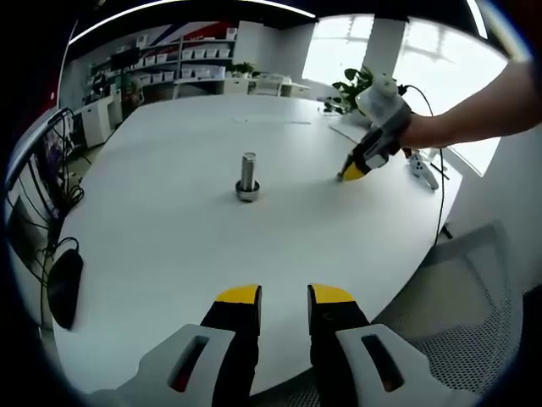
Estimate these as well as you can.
Has the spot at pixel (257, 264) got more than 9.6 centimeters of space between it and the camera? Reply YES or NO.

YES.

Range to the spot at pixel (278, 211)? Reply in plain English.

Looks like 26.0 centimeters.

How far is the spot at pixel (326, 86) from where the picture was taken? Reply in plain English.

332.4 centimeters from the camera.

Tell me how far into the scene the spot at pixel (223, 117) sits, measured from the camera. Reply in plain English.

I'd say 54.3 centimeters.

From the spot at pixel (326, 86), how far is the spot at pixel (257, 264)? Reply in plain English.

I'd say 432.6 centimeters.

how about the spot at pixel (201, 123), is it farther than 100 centimeters from the camera
Reply YES or NO.

NO.

For this image, determine the depth of the spot at pixel (242, 88). Reply in plain English.

Estimated at 235.3 centimeters.

